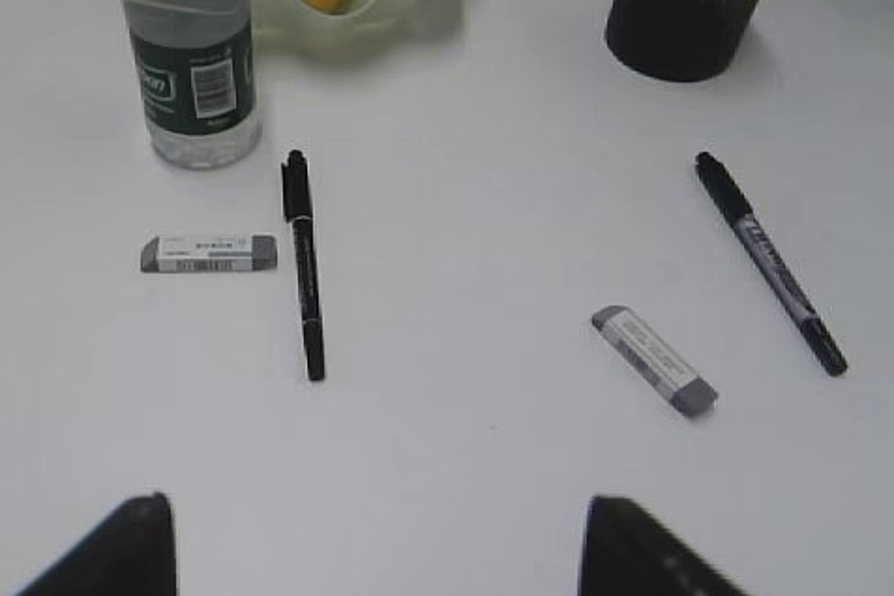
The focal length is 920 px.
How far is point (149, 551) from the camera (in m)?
0.105
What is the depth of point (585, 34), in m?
0.573
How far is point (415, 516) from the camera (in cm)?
37.4
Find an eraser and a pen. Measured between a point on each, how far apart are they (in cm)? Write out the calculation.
Eraser: pixel (205, 253), depth ≈ 44.1 cm
Pen: pixel (306, 261), depth ≈ 44.1 cm
Offset in the image plane ≈ 4.9 cm
Depth offset = 44.1 - 44.1 = 0.0 cm
Distance = √(offset in the image plane² + depth offset²) = √(4.9² + 0.0²) = 4.9 cm
